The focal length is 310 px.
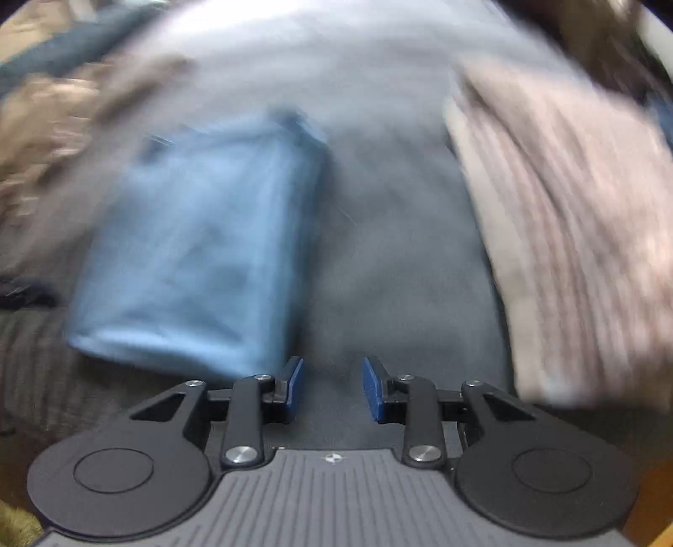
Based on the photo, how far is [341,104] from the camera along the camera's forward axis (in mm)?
306

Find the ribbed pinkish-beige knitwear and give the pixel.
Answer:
[572,236]

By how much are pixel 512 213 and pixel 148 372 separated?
11.56 inches

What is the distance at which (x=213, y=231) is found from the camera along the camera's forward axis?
0.829 feet

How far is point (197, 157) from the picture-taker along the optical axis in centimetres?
29.8

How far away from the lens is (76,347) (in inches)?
8.84

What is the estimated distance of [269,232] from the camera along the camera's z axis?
0.24 metres

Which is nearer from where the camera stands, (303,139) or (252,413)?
(252,413)

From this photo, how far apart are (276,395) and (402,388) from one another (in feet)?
0.13

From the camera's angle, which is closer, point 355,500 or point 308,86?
point 355,500

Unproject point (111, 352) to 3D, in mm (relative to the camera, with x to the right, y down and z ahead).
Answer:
(-192, 55, 218)

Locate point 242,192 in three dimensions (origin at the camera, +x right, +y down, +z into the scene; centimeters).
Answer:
(-8.1, -8.7, 26.6)

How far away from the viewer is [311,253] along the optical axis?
0.765ft

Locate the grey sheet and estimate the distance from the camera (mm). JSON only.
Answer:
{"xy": [400, 253], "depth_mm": 225}

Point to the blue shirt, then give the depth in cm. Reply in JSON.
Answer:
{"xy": [202, 253], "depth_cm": 24.5}

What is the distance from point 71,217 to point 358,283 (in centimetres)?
39.0

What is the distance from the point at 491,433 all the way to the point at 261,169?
0.28 m

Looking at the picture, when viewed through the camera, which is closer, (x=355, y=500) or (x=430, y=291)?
(x=355, y=500)

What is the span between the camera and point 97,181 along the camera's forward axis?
0.32m

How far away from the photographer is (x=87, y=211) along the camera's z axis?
0.30 m
